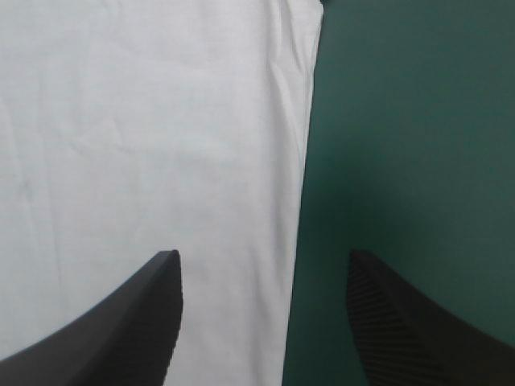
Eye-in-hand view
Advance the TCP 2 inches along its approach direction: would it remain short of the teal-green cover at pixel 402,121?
yes
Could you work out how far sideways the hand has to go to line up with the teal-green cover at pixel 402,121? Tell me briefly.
Close to 2.8 inches to the right.
